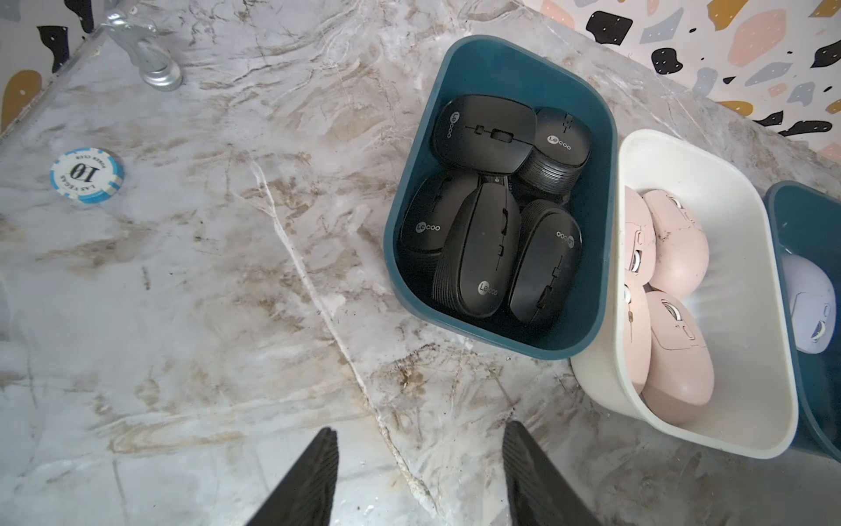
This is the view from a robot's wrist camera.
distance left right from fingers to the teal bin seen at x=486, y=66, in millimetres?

About 65 mm right, I think.

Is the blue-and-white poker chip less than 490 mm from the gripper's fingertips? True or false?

true

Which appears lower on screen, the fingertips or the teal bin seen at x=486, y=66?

In the image, the fingertips appear lower than the teal bin seen at x=486, y=66.

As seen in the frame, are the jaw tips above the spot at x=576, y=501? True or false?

True.

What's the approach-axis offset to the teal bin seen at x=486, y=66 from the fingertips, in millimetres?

Around 259 mm forward.

